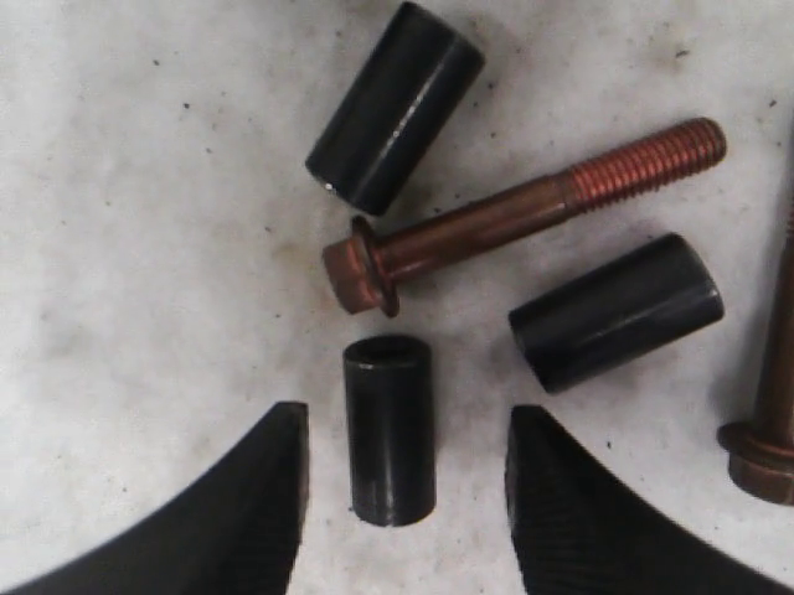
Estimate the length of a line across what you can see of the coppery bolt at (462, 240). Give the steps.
Actual size ≈ 7.1 cm
Opposite edges: (330, 279), (706, 169)
Apparent size = √((706 − 330)² + (279 − 169)²) = 392 px
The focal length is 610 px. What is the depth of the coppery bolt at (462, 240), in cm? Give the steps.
Distance = focal length × actual size / apparent size = 610 × 7.1 / 392 = 11.0 cm
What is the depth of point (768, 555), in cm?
13.2
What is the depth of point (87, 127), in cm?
12.5
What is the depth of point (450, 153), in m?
0.119
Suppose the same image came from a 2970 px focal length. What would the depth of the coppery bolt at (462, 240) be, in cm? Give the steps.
Distance = focal length × actual size / apparent size = 2970 × 7.1 / 392 = 53.8 cm
